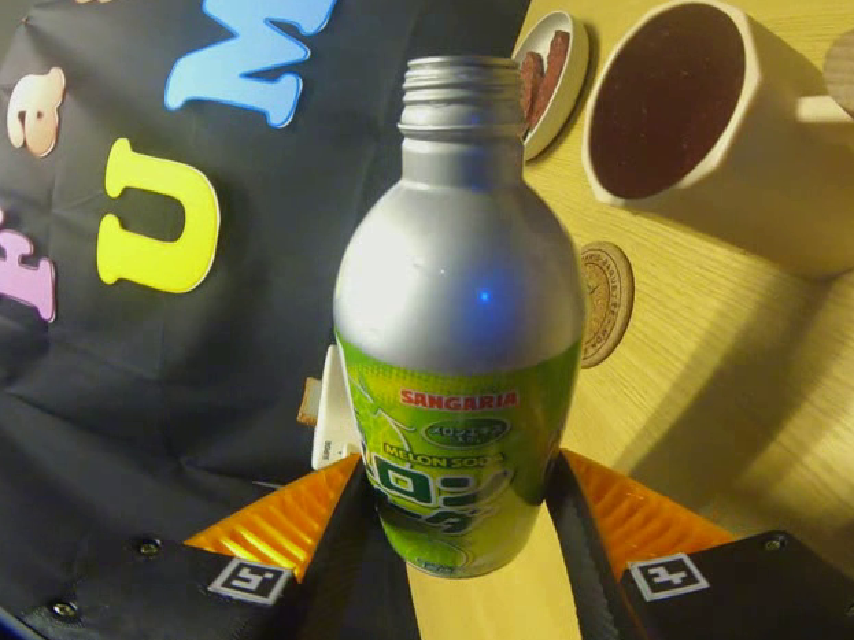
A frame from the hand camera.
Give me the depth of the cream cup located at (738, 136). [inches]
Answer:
It's 3.3 inches away.
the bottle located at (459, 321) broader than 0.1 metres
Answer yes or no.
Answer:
no
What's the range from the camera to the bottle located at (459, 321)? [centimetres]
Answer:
Maybe 8.4 centimetres.
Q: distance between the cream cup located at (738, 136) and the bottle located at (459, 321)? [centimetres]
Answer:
I get 7.9 centimetres.
